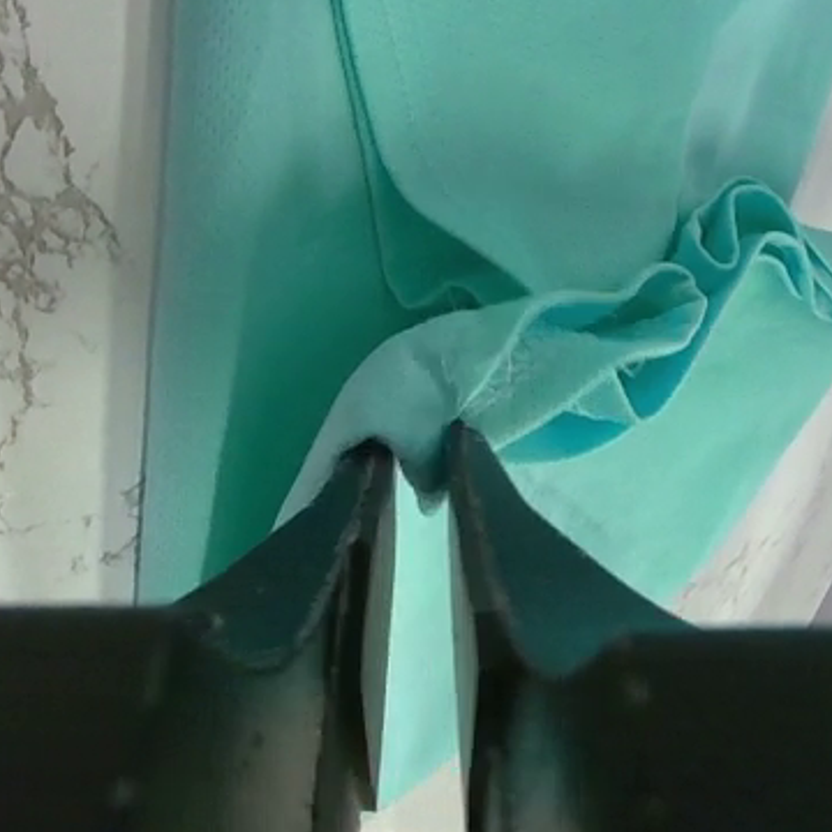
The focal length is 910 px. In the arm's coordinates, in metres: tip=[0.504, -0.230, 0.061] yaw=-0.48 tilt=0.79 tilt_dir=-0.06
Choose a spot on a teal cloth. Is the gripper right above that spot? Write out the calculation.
Teal cloth: at (514, 21)
Going straight down, the gripper lands at: (416, 440)
Gap right in the picture: about 0.060 m
Gap up in the picture: about 0.049 m
Picture right, in the arm's axes = (cos(yaw), sin(yaw)) = (cos(-0.48), sin(-0.48)) = (0.887, -0.462)
Picture up, in the arm's axes = (-sin(yaw), cos(yaw)) = (0.462, 0.887)
Move = gap right * picture right + gap up * picture up = 0.060 * (0.887, -0.462) + 0.049 * (0.462, 0.887) = (0.076, 0.016) m
New position = tip + move = (0.504, -0.230) + (0.076, 0.016) = (0.580, -0.214) m
Distance to move = sqrt(0.076^2 + 0.016^2) = 0.078 m
Lined up (within 0.02 m)? 0.078 >= 0.02, so no
